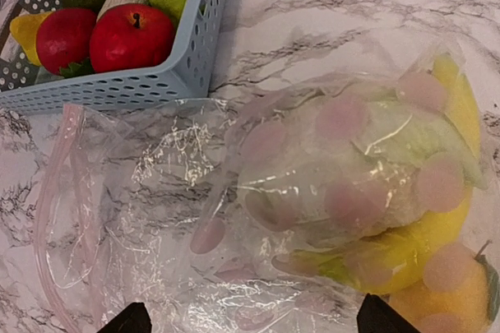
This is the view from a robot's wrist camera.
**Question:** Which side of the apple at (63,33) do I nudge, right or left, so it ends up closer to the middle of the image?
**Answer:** left

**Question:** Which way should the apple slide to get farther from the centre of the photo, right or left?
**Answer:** left

